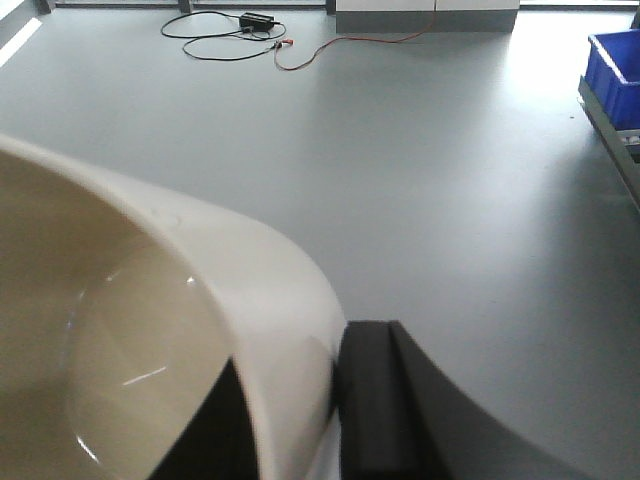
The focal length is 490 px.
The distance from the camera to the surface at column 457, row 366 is 119.5 cm.
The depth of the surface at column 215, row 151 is 182.2 cm.
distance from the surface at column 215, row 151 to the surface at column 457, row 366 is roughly 113.3 cm
